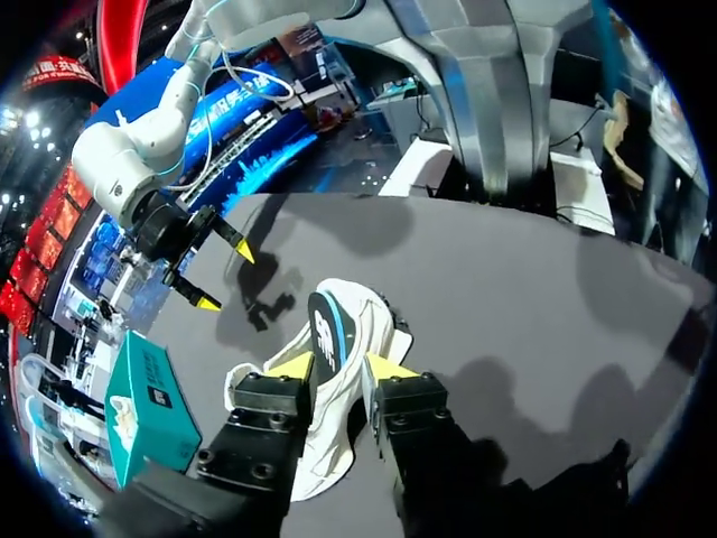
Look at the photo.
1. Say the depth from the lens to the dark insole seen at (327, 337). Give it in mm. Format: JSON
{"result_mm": 215}
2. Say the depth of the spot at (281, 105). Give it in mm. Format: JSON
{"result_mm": 2437}
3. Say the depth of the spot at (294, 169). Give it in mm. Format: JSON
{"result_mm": 2647}
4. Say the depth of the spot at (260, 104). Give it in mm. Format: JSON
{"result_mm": 1872}
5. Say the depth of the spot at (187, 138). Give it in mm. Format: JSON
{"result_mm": 1499}
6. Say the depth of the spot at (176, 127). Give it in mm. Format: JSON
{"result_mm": 287}
